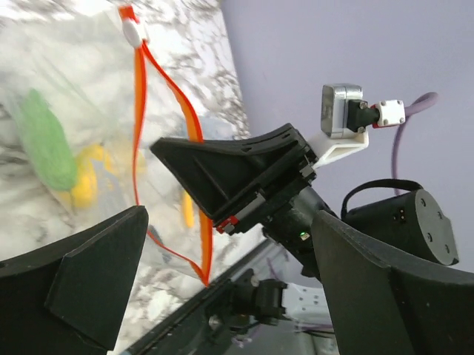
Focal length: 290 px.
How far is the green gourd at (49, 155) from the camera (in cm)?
38.4
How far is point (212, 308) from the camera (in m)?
0.603
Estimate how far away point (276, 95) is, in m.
0.845
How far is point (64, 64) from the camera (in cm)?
42.8
